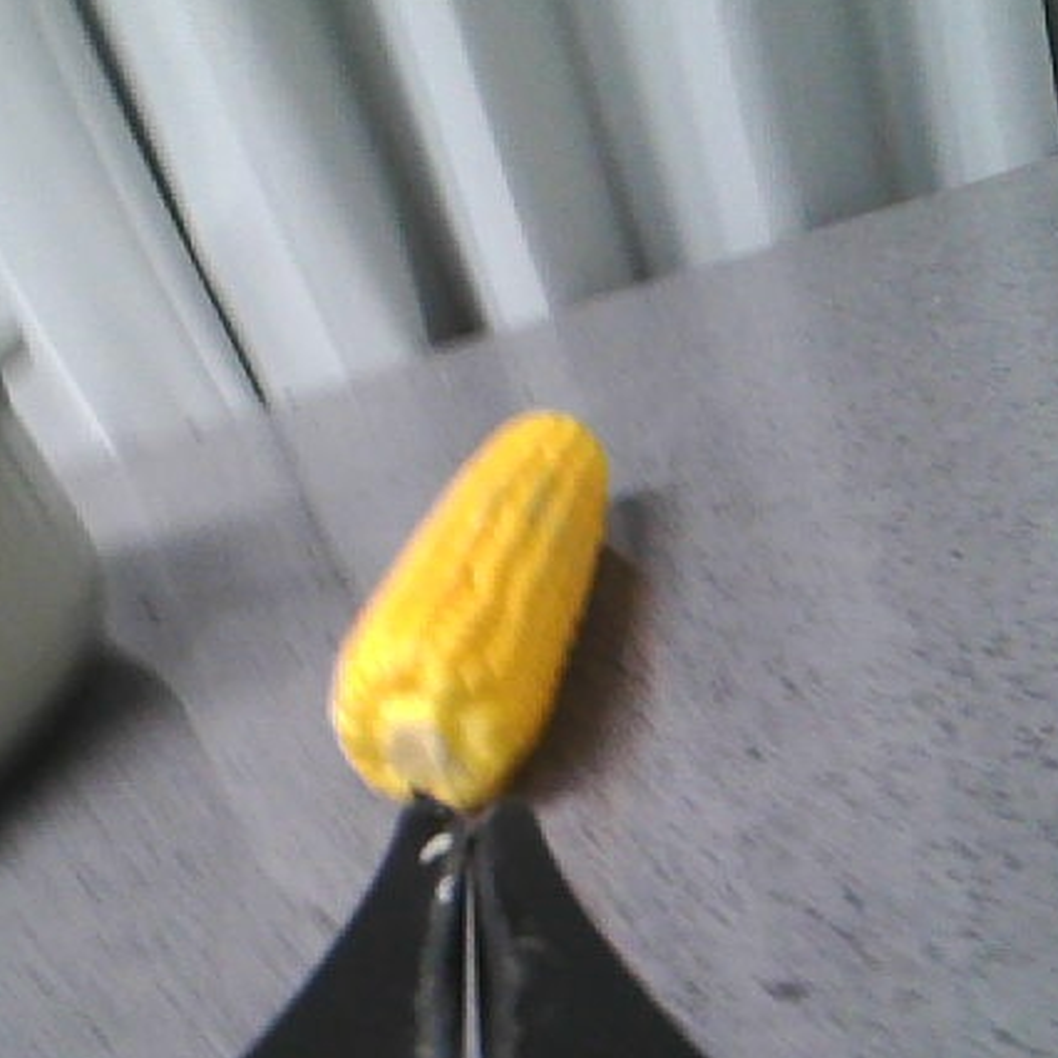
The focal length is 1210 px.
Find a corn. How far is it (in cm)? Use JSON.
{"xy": [450, 656], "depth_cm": 26.7}
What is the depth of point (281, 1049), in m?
0.075
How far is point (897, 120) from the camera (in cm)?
63.1
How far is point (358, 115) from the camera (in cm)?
67.9
